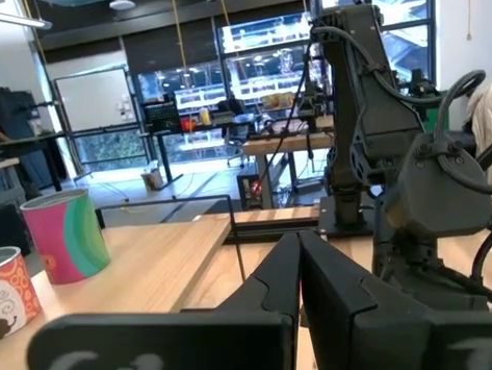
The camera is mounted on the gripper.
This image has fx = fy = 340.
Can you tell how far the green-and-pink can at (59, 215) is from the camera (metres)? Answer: About 0.325 metres
